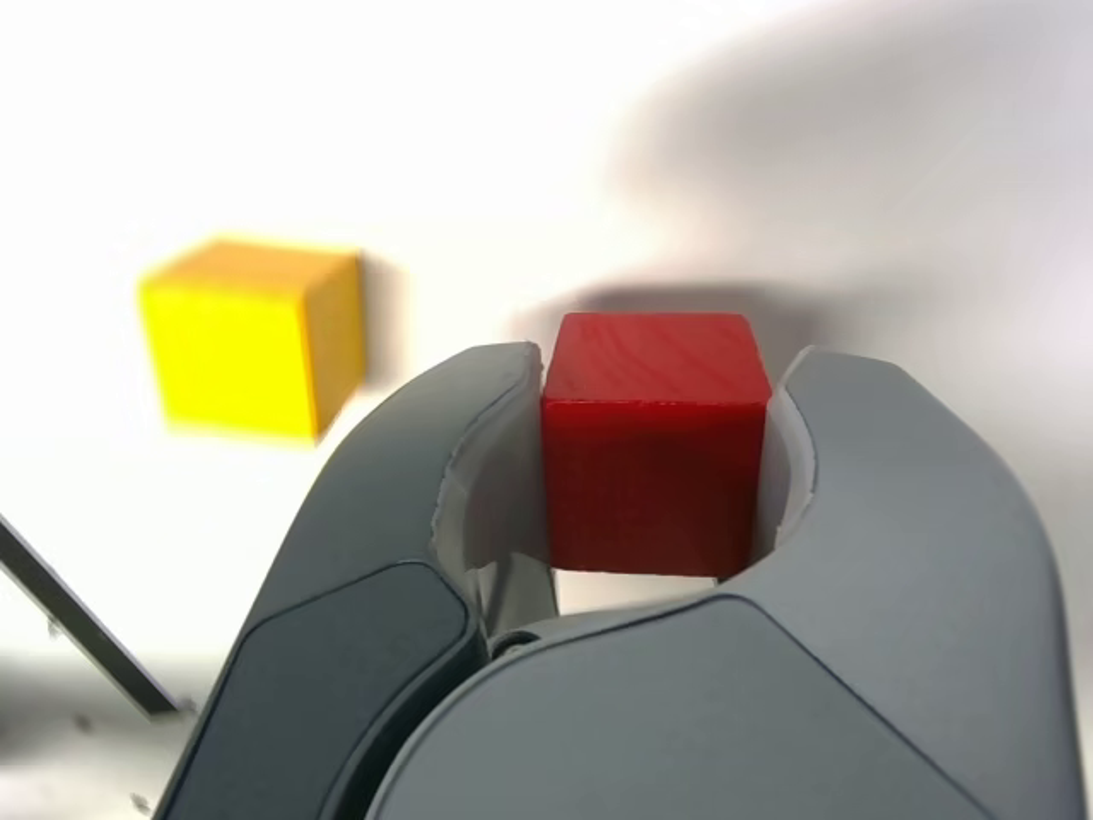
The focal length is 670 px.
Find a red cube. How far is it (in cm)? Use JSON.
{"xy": [653, 438], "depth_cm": 11.2}
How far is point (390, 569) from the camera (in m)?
0.075
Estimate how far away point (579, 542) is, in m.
0.123
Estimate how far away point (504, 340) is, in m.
0.191
